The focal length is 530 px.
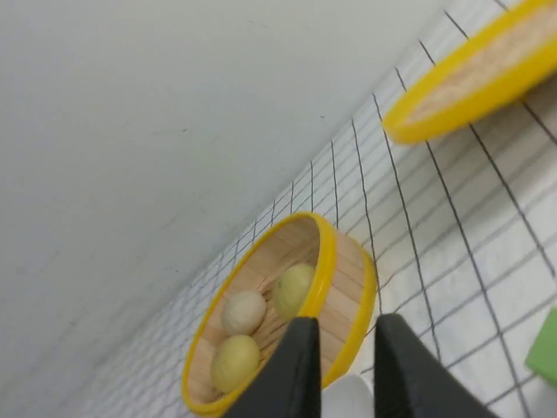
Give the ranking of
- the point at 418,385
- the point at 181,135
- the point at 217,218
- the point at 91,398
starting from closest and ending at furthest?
the point at 418,385, the point at 181,135, the point at 217,218, the point at 91,398

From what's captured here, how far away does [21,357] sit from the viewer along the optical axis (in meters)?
1.064

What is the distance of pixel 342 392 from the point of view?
15.99 inches

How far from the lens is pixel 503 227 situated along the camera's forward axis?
0.395 m

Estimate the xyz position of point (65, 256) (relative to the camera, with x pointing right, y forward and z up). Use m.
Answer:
(-0.361, 0.937, -0.082)

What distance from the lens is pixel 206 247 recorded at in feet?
3.098

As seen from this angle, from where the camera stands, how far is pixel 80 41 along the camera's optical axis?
2.422ft

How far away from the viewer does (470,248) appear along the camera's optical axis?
1.354 feet

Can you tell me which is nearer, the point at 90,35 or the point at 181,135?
the point at 90,35

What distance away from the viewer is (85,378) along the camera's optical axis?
109.8cm

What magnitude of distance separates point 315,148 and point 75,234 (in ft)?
1.398

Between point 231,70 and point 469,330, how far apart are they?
53.6cm

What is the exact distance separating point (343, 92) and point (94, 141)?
380 millimetres

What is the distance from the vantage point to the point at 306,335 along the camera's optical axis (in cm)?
10.3

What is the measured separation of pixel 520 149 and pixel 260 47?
43.3cm

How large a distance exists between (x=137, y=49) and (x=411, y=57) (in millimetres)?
383

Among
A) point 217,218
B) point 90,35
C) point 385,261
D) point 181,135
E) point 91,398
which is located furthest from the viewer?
point 91,398

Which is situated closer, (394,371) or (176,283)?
(394,371)

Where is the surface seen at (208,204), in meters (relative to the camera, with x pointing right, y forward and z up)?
(-0.117, 0.896, 0.008)

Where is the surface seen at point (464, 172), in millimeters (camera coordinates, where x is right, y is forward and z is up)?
(174, 481, 35)

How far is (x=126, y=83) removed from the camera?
30.42 inches

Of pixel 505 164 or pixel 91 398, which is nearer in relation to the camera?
pixel 505 164

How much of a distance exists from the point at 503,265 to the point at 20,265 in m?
0.828
